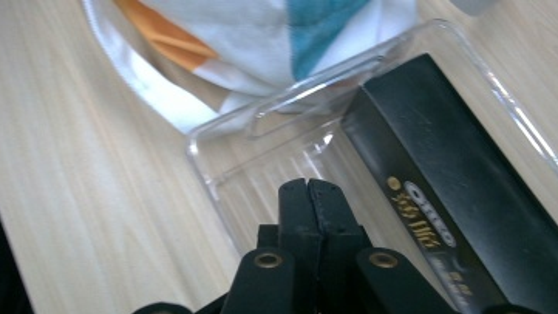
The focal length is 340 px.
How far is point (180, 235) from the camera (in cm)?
21.4
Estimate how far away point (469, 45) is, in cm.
27.3
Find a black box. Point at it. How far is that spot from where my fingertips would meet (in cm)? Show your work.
Where the fingertips would meet: pixel (304, 204), depth ≈ 11.2 cm
Black box: pixel (500, 252), depth ≈ 16.2 cm
Ahead = object depth - fingertip depth = 16.2 - 11.2 = 5.0 cm
Right of the fingertips ≈ 9.9 cm
Down from the fingertips ≈ 2.6 cm
Distance = √(ahead² + right² + down²) = √(5.0² + 9.9² + 2.6²) = 11.4 cm
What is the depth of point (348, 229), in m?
0.078
